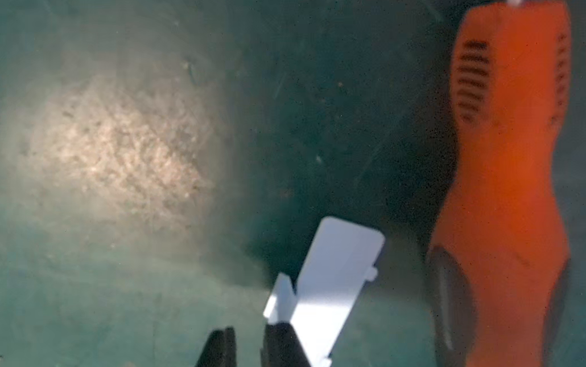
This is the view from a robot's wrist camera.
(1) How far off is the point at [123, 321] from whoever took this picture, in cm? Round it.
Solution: 12
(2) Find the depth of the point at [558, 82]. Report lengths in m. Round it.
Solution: 0.08
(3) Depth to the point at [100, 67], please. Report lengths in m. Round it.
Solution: 0.08
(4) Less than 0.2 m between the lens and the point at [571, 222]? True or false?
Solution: true
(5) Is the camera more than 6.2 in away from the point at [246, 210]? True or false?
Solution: false
